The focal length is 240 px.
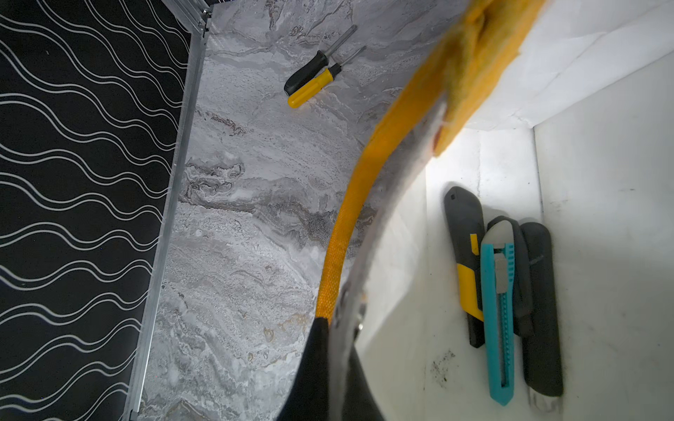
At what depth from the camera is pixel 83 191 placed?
307mm

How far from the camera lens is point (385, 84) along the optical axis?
335 millimetres

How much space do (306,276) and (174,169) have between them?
0.292m

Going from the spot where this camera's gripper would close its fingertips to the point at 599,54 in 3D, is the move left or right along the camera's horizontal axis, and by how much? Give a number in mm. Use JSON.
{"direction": "right", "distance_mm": 159}

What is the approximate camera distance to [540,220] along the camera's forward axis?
25.4cm

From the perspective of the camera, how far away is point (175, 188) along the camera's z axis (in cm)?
38.9

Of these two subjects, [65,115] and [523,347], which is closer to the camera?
[523,347]

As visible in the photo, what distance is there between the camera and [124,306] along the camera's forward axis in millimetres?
342

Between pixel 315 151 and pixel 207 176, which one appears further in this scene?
pixel 207 176

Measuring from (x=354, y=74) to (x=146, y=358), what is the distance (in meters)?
0.486

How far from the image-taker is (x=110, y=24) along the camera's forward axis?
1.132 feet

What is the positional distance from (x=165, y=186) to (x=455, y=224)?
444 millimetres

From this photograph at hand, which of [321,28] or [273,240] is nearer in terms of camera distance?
[273,240]

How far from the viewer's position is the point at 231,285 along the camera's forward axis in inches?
12.70

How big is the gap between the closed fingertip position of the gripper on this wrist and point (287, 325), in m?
0.228

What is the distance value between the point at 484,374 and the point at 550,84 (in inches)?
10.04

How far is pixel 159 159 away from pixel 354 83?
1.127 feet

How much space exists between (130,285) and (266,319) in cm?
22.2

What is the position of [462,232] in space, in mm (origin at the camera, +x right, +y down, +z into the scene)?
(141, 33, 255)

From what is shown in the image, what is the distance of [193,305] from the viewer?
0.330 m

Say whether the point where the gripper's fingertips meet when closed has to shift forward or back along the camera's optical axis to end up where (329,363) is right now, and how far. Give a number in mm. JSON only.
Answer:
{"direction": "back", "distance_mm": 24}

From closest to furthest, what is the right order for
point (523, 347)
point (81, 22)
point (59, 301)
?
point (523, 347), point (59, 301), point (81, 22)

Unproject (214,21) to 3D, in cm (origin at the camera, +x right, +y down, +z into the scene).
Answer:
(-22.3, -31.6, 44.5)

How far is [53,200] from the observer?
0.921ft

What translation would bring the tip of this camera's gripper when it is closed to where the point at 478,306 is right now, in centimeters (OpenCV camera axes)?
(15.0, 5.2, 14.6)

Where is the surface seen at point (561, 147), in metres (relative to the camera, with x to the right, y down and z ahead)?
(0.232, -0.050, 0.239)

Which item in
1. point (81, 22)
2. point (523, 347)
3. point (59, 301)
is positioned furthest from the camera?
point (81, 22)
